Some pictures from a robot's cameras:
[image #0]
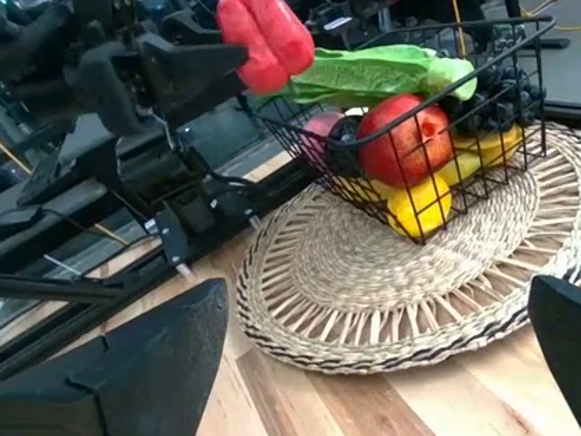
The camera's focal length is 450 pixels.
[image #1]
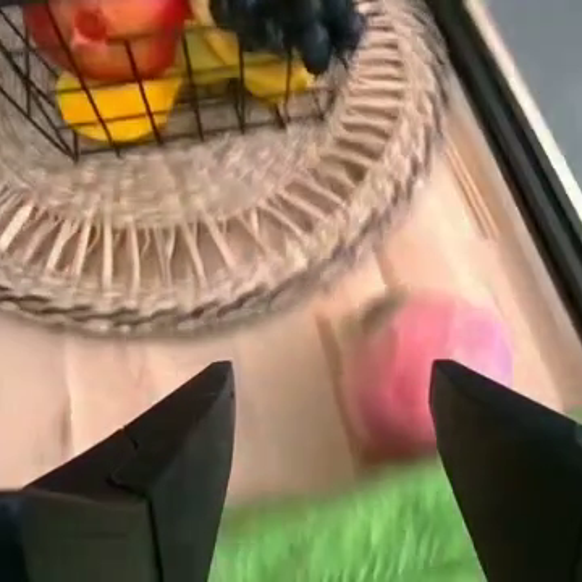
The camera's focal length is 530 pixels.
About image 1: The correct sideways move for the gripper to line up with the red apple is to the left.
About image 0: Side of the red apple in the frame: right.
